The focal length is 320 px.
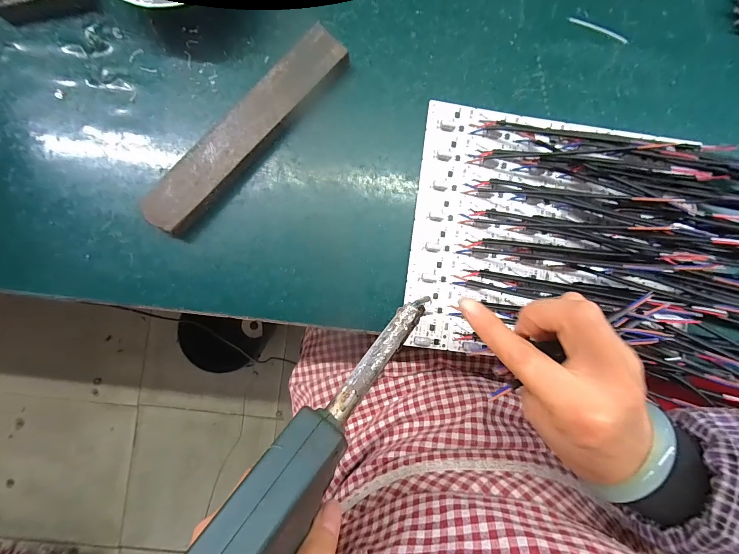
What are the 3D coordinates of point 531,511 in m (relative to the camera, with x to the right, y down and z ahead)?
(0.104, 0.150, 0.208)

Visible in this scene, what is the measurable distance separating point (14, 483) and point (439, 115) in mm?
1503

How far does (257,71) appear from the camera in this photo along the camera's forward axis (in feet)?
0.88

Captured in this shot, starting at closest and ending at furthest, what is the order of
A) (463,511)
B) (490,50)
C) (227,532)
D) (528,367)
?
1. (227,532)
2. (528,367)
3. (463,511)
4. (490,50)

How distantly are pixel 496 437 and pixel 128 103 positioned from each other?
417 mm

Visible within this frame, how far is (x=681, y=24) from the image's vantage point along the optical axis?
288 millimetres

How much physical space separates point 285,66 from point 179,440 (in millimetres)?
1072

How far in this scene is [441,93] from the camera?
0.28 m

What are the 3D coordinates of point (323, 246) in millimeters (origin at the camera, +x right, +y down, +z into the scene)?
(-38, -25, 267)

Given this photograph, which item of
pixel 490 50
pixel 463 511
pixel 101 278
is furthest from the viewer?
pixel 490 50

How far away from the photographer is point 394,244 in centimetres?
26.6

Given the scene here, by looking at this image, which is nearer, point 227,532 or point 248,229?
point 227,532

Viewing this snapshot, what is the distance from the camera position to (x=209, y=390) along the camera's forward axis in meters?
1.05

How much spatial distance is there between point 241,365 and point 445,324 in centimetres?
67.4

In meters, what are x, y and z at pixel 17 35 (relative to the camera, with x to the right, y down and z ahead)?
(-0.283, -0.195, 0.261)

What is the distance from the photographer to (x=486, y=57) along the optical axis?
0.28 meters

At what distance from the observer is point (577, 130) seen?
0.915ft

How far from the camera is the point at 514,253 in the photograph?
269 mm

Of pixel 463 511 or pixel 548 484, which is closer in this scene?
pixel 463 511

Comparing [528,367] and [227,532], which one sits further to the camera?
[528,367]

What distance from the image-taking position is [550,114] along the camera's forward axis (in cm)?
28.0

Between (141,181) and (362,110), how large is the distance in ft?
0.62

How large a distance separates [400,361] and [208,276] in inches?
8.16
